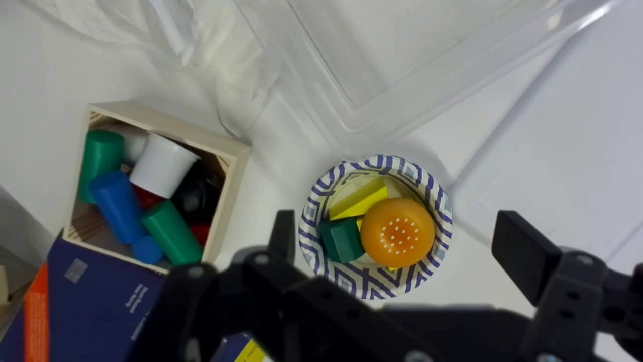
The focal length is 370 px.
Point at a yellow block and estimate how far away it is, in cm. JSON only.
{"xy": [353, 206], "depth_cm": 35.7}
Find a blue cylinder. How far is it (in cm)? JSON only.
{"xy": [110, 187], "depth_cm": 29.5}
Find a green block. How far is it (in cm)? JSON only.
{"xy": [338, 232], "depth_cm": 35.3}
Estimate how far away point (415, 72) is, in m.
0.355
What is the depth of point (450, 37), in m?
0.346
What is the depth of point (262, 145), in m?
0.375
